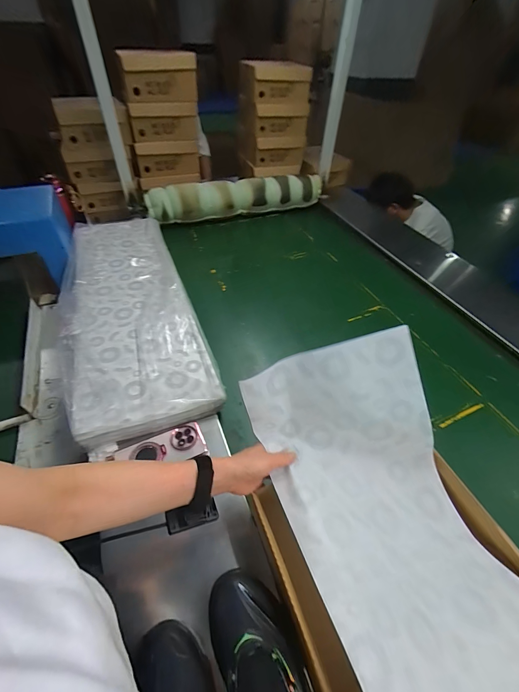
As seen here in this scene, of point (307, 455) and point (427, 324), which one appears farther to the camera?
point (427, 324)

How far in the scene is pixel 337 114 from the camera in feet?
4.55

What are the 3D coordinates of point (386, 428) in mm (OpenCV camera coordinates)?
(200, 131, 485)

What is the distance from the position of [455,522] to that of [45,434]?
816mm

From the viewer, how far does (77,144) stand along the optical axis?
1.17 meters

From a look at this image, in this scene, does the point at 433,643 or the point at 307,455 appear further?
the point at 307,455

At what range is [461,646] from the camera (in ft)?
1.15

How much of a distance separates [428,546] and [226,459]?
311mm

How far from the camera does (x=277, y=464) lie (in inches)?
17.84

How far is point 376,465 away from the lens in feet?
1.65

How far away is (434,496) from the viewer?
1.590 feet

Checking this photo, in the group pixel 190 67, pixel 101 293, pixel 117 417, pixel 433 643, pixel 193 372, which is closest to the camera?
pixel 433 643

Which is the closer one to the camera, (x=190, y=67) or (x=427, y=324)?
(x=427, y=324)

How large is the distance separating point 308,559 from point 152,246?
1.00 m

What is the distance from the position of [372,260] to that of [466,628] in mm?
1007

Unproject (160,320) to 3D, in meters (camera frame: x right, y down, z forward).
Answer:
(-0.250, -0.063, 0.774)

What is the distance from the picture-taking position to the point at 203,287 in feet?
3.65

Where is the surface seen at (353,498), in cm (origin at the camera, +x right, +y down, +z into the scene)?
(14.3, 23.2, 46.7)

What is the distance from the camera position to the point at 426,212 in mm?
1528

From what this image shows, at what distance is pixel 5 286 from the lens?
3.491 ft

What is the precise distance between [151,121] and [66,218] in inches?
20.30

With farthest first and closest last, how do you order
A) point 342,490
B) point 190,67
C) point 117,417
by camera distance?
point 190,67 > point 117,417 > point 342,490

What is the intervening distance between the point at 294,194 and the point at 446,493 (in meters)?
1.32
